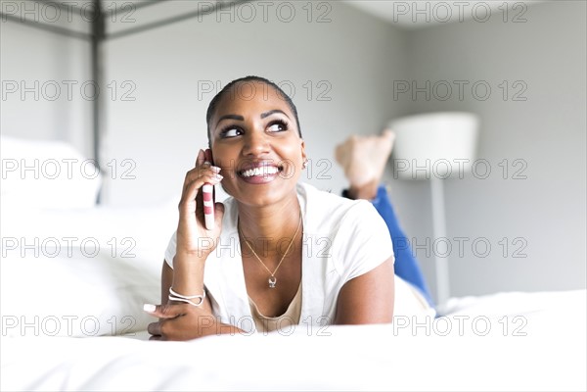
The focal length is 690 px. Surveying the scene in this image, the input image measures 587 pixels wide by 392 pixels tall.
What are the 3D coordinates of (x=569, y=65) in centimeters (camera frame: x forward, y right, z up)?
(324, 131, 62)

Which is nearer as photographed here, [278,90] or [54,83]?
[278,90]

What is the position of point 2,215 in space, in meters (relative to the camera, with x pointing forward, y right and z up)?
(1.37, -0.58, -0.04)

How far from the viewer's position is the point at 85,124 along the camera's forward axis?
6.62 ft

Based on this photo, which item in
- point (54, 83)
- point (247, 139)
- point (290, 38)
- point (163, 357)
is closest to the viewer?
point (163, 357)

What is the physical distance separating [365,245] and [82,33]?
133 cm

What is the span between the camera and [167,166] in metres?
2.13

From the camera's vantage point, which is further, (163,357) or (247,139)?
(247,139)

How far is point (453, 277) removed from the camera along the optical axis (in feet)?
12.7

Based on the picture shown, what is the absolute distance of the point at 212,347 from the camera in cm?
70

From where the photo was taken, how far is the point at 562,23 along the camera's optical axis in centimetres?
322

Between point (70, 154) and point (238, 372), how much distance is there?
1250 millimetres

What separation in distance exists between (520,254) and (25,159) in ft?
8.75

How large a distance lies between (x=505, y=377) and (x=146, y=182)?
1671 mm

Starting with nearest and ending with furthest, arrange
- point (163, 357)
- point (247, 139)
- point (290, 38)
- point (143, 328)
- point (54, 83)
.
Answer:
point (163, 357)
point (247, 139)
point (143, 328)
point (54, 83)
point (290, 38)

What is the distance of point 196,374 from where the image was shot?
0.60 m

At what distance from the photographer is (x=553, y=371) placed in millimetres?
600

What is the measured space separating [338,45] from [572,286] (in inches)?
61.4

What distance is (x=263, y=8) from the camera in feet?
9.02

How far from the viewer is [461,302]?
1716 millimetres

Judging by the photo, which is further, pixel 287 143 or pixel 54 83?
pixel 54 83

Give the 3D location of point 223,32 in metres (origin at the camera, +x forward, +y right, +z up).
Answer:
(2.39, -0.24, 0.57)

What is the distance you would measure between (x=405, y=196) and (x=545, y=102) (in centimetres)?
90
